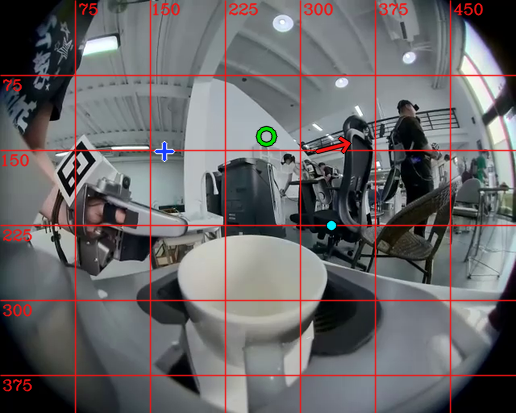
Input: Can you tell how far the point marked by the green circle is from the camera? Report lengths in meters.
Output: 2.90 meters
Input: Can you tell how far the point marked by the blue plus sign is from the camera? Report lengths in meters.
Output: 3.70 meters
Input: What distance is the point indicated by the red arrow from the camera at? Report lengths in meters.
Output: 0.54 meters
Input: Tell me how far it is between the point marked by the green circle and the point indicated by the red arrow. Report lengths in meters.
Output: 2.74 meters
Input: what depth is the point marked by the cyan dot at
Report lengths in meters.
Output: 0.70 meters
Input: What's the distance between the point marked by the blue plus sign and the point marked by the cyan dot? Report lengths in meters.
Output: 5.30 meters
